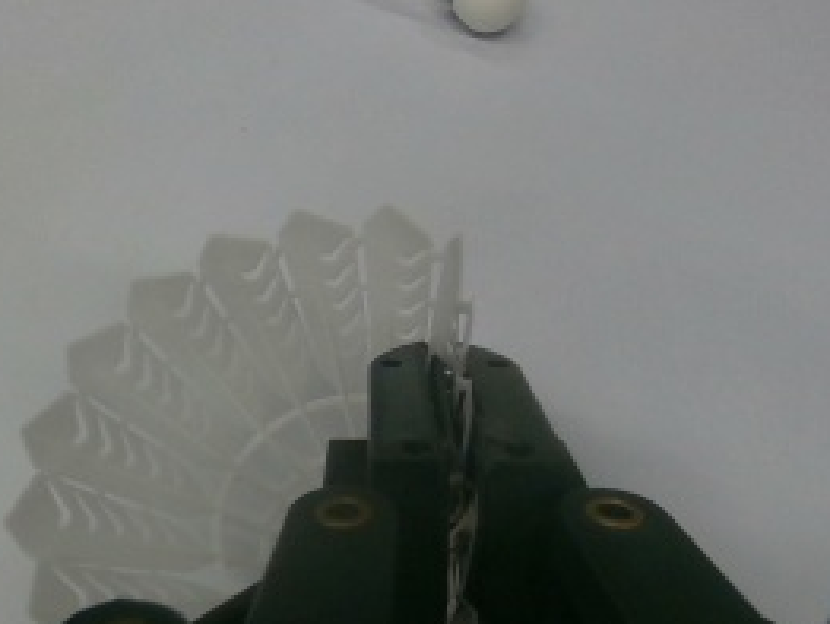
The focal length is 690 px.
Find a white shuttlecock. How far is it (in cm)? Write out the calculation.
Pixel: (204, 407)
Edge pixels: (33, 612), (386, 209)
Span in pixels = √((386 - 33)² + (612 - 209)²) = 536 px
Physical span ≈ 13.8 cm
Depth = focal length · physical span / span in pixels = 690 · 13.8 / 536 = 17.8 cm
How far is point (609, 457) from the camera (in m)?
0.17
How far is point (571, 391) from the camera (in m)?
0.18
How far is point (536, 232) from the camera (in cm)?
20.5
